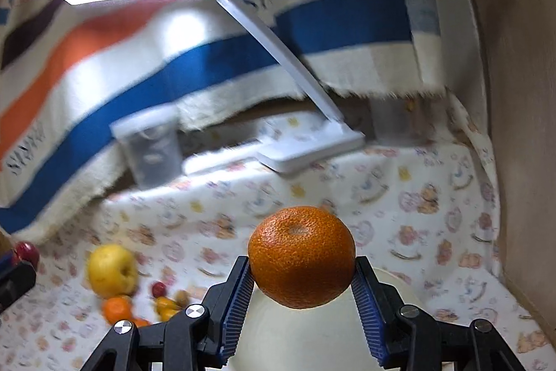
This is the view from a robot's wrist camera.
(1) Before I do anything, I need to know how wide the large orange at (301, 250) is. Measure in centimeters.
Solution: around 4.5 cm
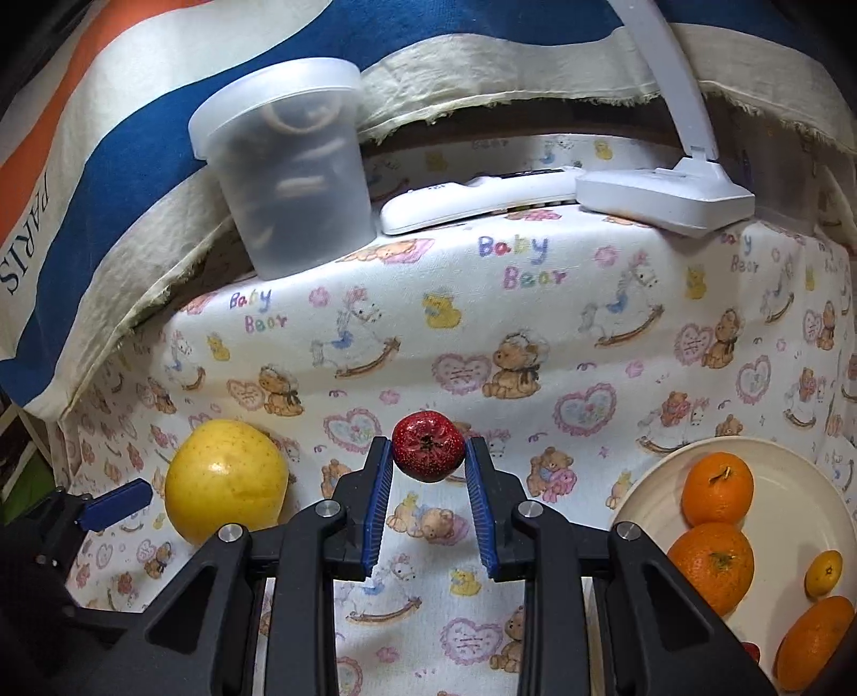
(2) Before I do anything, I need to know how wide the small red fruit at (427, 440) is. Measure in centimeters.
Solution: around 2.6 cm
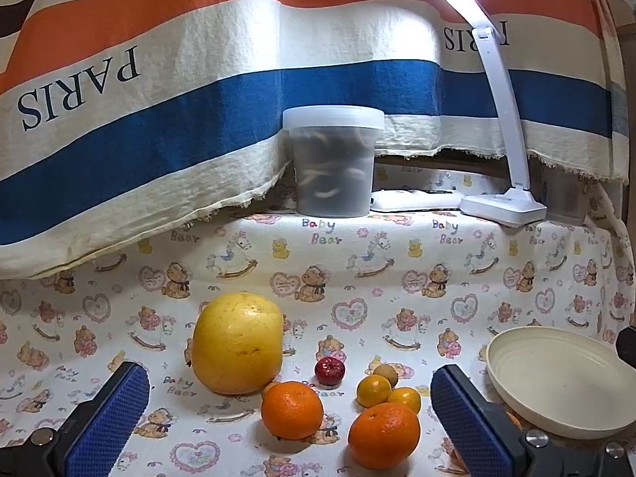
(3) Before I do anything, I need to know how wide the large yellow fruit at (236, 350) is. Measure in centimeters.
Solution: around 7.1 cm
